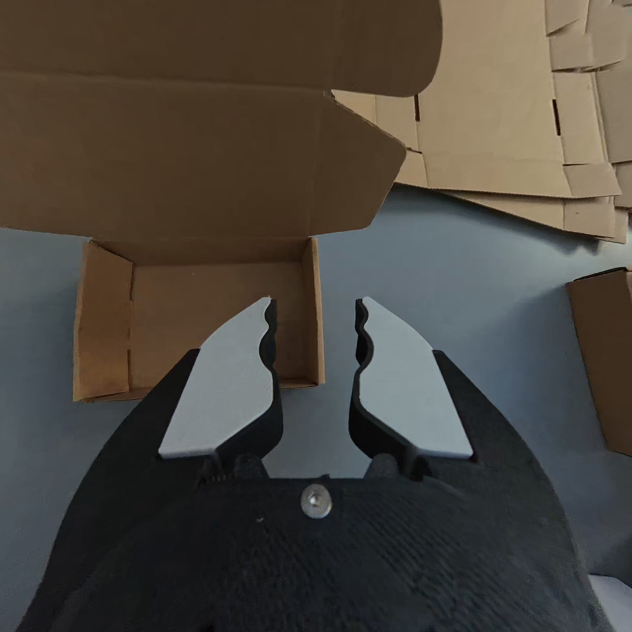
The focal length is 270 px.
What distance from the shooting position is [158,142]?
10.3 centimetres

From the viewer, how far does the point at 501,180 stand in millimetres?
242

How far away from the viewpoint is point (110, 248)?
0.183 meters

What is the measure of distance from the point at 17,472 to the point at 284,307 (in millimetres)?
224

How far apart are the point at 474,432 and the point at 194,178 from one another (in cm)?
14.4

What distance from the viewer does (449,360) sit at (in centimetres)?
8.8

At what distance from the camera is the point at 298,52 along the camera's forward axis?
7.5cm

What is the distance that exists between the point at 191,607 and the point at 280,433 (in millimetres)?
41

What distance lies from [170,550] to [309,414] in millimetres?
175

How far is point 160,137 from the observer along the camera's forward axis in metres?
0.101

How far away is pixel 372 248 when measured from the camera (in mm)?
238

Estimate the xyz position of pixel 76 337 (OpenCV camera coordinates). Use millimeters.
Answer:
(-149, 13, 165)

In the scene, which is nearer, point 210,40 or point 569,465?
point 210,40

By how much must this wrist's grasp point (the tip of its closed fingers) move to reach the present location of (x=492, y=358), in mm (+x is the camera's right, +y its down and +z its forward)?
(155, 45, 88)

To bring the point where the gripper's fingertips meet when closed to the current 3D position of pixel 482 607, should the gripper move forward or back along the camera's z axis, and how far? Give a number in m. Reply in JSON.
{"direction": "back", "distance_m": 0.106}

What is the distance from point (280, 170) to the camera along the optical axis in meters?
0.121

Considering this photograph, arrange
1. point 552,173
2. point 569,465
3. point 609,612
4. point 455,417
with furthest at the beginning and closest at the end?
point 552,173
point 569,465
point 609,612
point 455,417

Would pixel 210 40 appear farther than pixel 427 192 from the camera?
No

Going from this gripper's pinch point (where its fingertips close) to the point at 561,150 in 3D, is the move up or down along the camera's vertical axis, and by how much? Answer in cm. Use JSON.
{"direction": "up", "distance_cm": 15.3}

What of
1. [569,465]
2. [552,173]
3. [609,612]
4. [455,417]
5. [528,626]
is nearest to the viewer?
[528,626]

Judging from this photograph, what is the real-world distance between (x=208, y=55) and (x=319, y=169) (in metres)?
0.056

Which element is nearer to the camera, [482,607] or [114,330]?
[482,607]

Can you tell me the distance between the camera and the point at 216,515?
1.88 inches

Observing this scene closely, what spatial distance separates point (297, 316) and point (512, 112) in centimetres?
28.9

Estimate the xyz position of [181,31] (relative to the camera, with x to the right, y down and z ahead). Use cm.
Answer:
(-3.5, -7.5, 6.9)

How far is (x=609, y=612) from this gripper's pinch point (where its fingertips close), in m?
0.282

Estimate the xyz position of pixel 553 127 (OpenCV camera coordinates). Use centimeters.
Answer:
(23.4, -18.6, 26.1)
